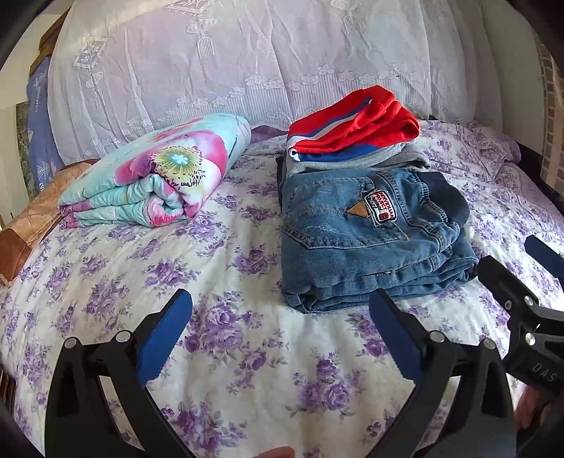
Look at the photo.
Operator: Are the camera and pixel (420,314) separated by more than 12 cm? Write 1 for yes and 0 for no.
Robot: 1
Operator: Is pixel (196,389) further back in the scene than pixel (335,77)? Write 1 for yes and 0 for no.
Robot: 0
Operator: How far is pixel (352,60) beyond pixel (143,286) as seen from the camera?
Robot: Depth difference is 25.3 cm.
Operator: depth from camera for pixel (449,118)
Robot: About 48.2 cm.
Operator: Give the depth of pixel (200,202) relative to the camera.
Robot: Depth: 31.5 cm.
